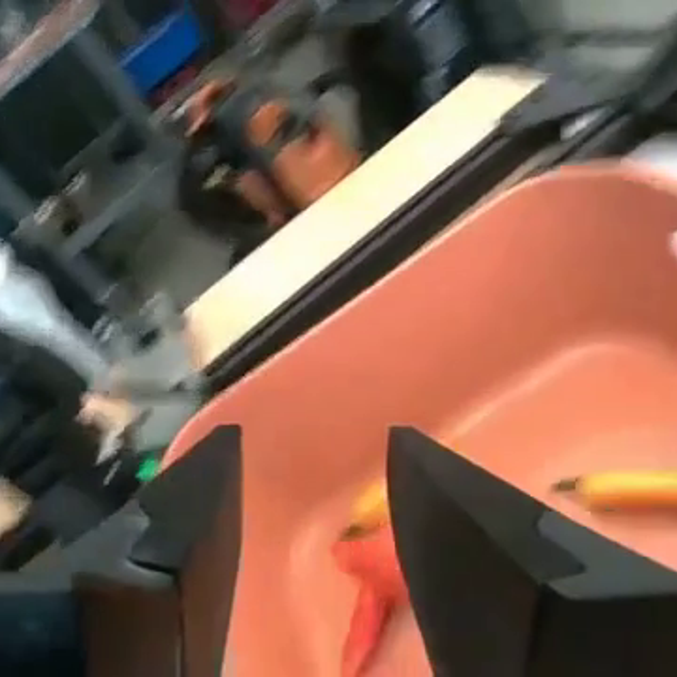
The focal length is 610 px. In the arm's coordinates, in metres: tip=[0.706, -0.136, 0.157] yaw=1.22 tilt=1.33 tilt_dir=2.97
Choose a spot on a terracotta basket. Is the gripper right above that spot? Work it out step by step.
Terracotta basket: at (612, 330)
Going straight down, the gripper lands: below the image
Gap right in the image ≈ 0.068 m
Gap up in the image ≈ 0.124 m
Image right, in the arm's axes = (cos(yaw), sin(yaw)) = (cos(1.22), sin(1.22)) = (0.344, 0.939)
Image up, in the arm's axes = (-sin(yaw), cos(yaw)) = (-0.939, 0.344)
Move = gap right × image right + gap up × image up = 0.068 × (0.344, 0.939) + 0.124 × (-0.939, 0.344) = (-0.093, 0.107) m
New position = tip + move = (0.706, -0.136) + (-0.093, 0.107) = (0.613, -0.029) m
Distance to move = √((-0.093)² + 0.107²) = 0.142 m
Lined up (within 0.02 m)? 0.142 ≥ 0.02, so no
